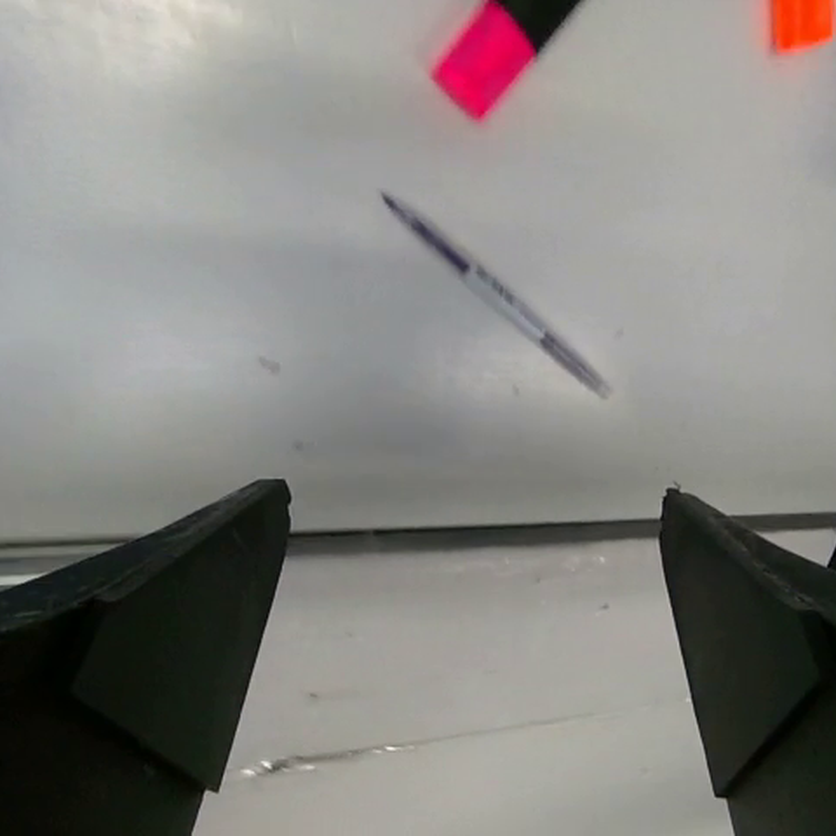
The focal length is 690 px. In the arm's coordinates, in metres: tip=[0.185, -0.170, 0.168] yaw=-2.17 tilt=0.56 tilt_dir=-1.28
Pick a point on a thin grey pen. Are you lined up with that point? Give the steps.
Thin grey pen: at (472, 274)
Going straight down, the gripper lands at: (341, 304)
Offset right in the image: about 0.056 m
Offset up in the image: about 0.010 m
Image right, in the arm's axes = (cos(yaw), sin(yaw)) = (cos(-2.17), sin(-2.17)) = (-0.564, -0.826)
Image up, in the arm's axes = (-sin(yaw), cos(yaw)) = (0.826, -0.564)
Move = offset right * image right + offset up * image up = 0.056 * (-0.564, -0.826) + 0.010 * (0.826, -0.564) = (-0.023, -0.052) m
New position = tip + move = (0.185, -0.170) + (-0.023, -0.052) = (0.162, -0.222) m
Distance to move = sqrt((-0.023)^2 + (-0.052)^2) = 0.057 m
Lined up (within 0.02 m)? 0.057 >= 0.02, so no
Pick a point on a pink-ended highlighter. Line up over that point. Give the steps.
Pink-ended highlighter: at (507, 33)
Going straight down, the gripper lands at: (341, 304)
Offset right in the image: about 0.065 m
Offset up in the image: about 0.100 m
Image right, in the arm's axes = (cos(yaw), sin(yaw)) = (cos(-2.17), sin(-2.17)) = (-0.564, -0.826)
Image up, in the arm's axes = (-sin(yaw), cos(yaw)) = (0.826, -0.564)
Move = offset right * image right + offset up * image up = 0.065 * (-0.564, -0.826) + 0.100 * (0.826, -0.564) = (0.046, -0.110) m
New position = tip + move = (0.185, -0.170) + (0.046, -0.110) = (0.231, -0.280) m
Distance to move = sqrt(0.046^2 + (-0.110)^2) = 0.119 m
Lined up before the move (within 0.02 m)? 0.119 >= 0.02, so no
